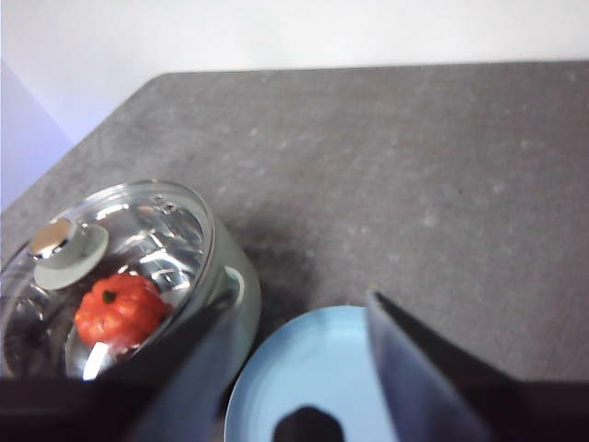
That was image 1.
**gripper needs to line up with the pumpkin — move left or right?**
Left.

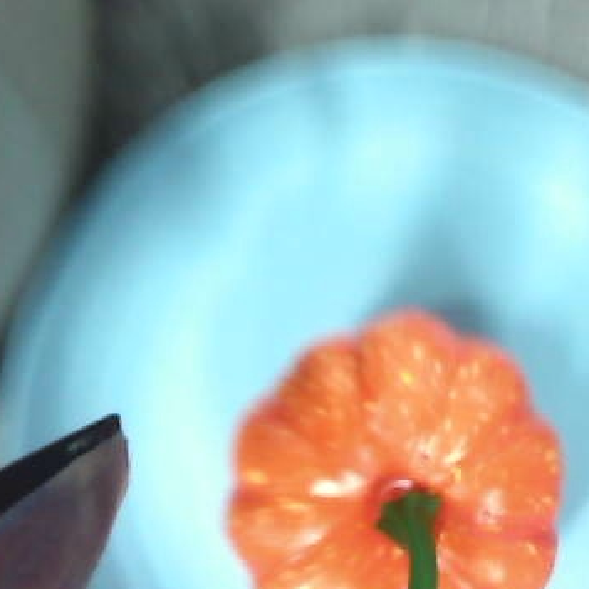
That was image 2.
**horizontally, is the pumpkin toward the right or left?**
Right.

